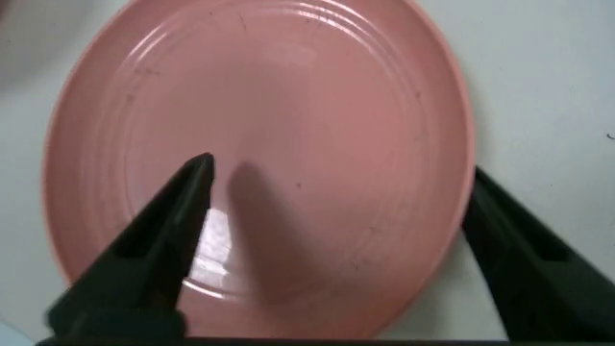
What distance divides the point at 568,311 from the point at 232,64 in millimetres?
163

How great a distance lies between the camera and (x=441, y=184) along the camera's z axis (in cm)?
13.0

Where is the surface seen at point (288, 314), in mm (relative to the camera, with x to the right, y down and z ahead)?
(-7, 64, 140)

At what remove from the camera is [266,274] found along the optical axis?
0.486 ft

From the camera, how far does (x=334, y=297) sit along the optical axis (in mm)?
138

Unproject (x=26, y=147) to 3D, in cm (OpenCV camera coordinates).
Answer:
(-16.2, -1.3, 18.4)

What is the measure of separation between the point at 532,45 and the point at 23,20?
1.028 ft

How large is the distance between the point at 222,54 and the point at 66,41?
4.53 inches

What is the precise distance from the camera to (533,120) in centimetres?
15.7

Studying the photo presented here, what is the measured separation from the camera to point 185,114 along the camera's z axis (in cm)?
16.7

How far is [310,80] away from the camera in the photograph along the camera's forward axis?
16.0cm

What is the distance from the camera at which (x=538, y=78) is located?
0.536ft

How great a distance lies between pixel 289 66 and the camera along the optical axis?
6.41 inches

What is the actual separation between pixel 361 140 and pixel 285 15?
0.256ft
